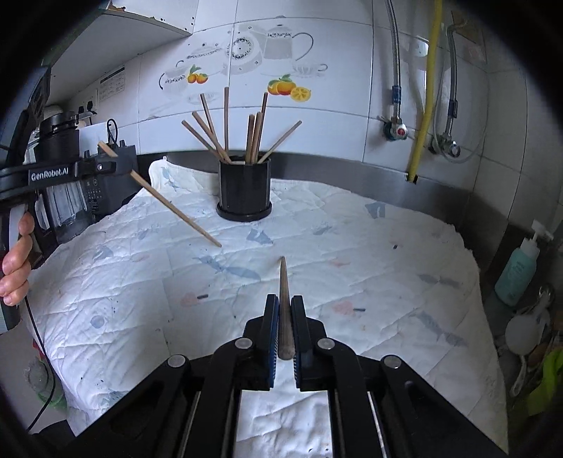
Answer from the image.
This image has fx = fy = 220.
the spot at (331, 115) compared to the quilted cloth @ (387, 268), nearer ... quilted cloth @ (387, 268)
distance camera to the spot at (398, 161) (cm) ... 42.8
depth to the spot at (130, 318) (cm) ... 19.1
the spot at (284, 387) or the spot at (324, 299) farther away ... spot at (324, 299)
farther from lens, the spot at (258, 352) or the spot at (357, 168) ... spot at (357, 168)
